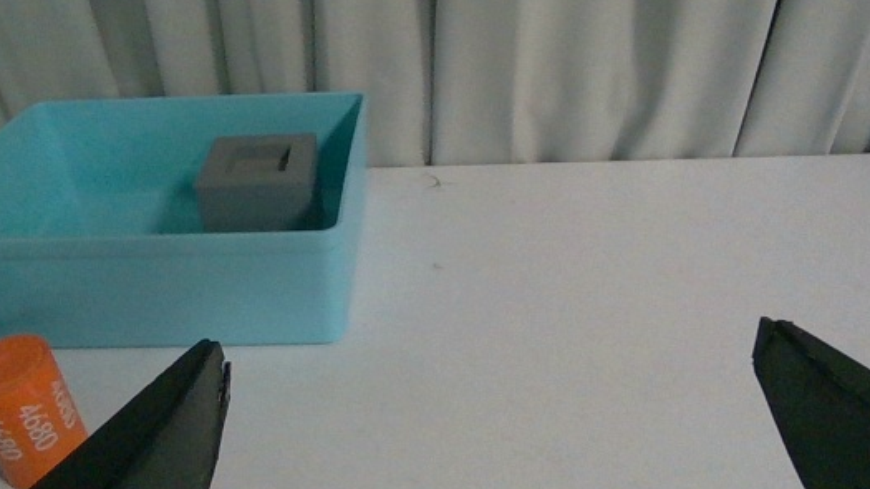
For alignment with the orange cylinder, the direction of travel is left.
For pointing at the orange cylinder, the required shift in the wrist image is down.
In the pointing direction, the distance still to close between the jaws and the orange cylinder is 17 centimetres.
